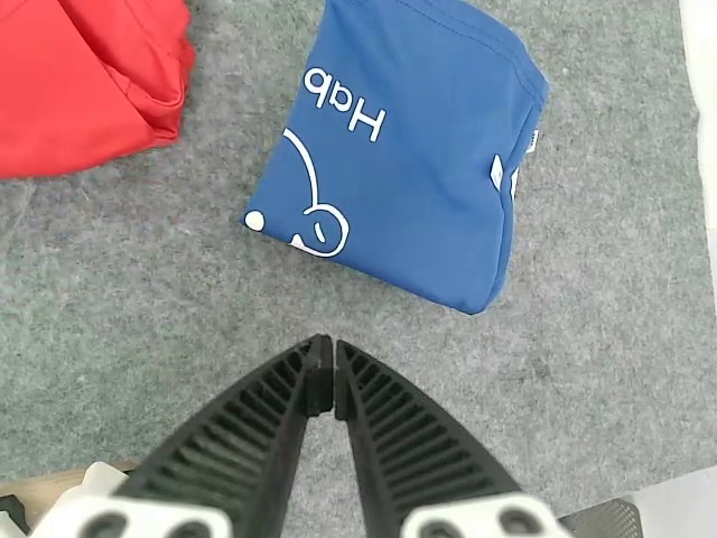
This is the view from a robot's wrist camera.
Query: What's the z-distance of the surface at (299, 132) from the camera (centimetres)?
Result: 25.7 cm
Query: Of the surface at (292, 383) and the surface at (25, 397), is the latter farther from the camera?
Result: yes
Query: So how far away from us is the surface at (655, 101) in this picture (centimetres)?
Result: 42.2 cm
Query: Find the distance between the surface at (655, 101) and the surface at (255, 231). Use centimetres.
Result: 35.9 cm
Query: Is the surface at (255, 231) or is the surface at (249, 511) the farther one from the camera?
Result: the surface at (255, 231)
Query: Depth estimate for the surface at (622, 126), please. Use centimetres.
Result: 40.4 cm
